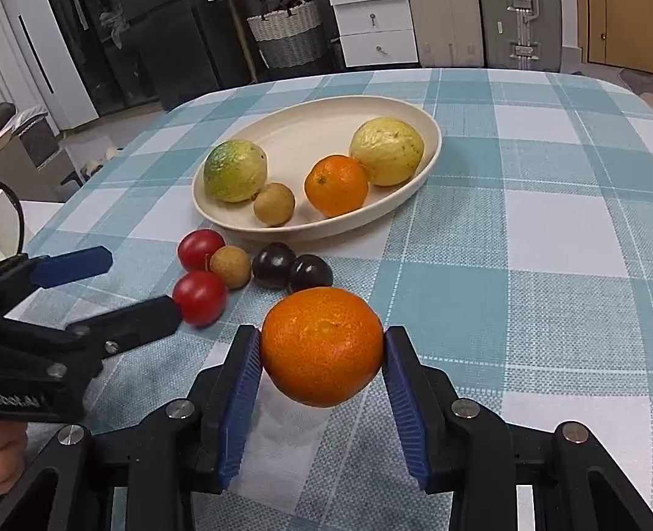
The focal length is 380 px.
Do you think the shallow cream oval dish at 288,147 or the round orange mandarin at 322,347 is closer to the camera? The round orange mandarin.
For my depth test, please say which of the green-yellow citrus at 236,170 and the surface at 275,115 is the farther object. The surface at 275,115.
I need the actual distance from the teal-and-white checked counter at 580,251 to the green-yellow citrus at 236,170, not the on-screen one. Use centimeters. 23.1 cm.
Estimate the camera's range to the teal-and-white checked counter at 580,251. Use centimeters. 17.8 cm.
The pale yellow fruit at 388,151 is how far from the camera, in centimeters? 22.2 cm.
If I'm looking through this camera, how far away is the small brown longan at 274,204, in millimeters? 240 mm.
